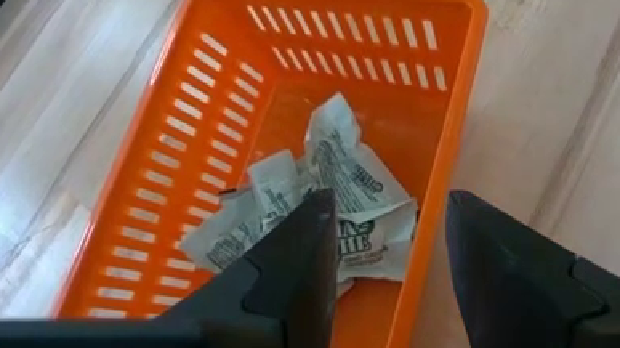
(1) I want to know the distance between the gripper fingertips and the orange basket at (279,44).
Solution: about 11.7 cm
